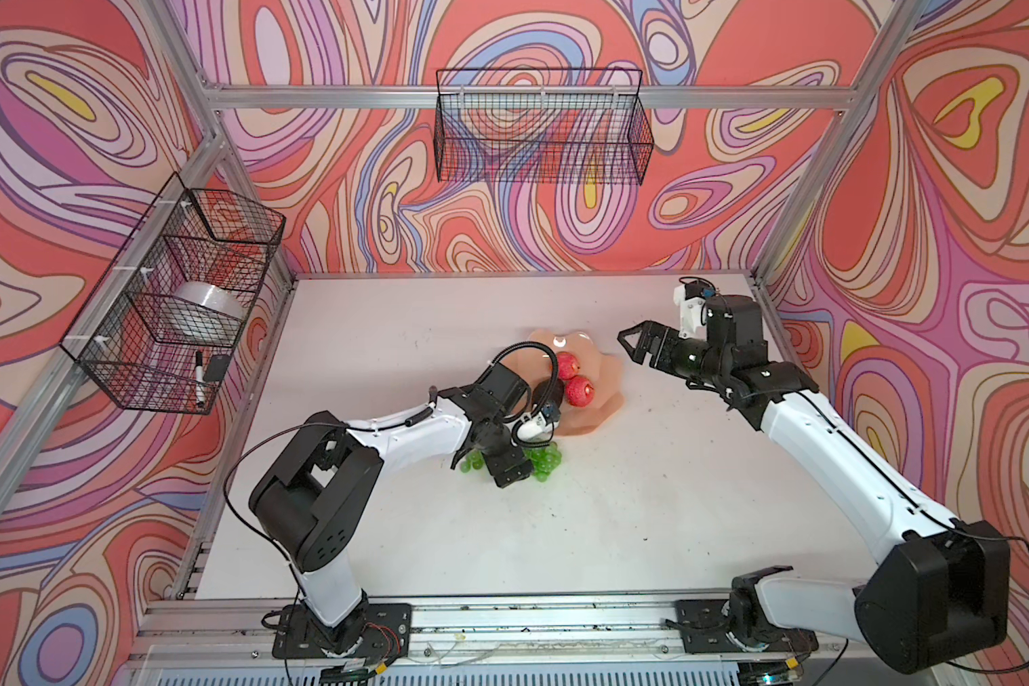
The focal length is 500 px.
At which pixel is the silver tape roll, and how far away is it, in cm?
(226, 306), 74.5 cm
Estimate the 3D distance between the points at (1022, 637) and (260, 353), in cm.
137.1
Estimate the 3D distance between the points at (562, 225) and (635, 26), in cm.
43.4
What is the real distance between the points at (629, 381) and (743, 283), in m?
0.44
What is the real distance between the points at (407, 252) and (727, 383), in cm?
83.9
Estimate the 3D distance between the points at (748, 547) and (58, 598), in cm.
99.0
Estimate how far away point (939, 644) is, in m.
0.41
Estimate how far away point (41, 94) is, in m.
0.61
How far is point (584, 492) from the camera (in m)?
0.89
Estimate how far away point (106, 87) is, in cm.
71.0
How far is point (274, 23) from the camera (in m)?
0.84
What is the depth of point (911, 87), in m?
0.83
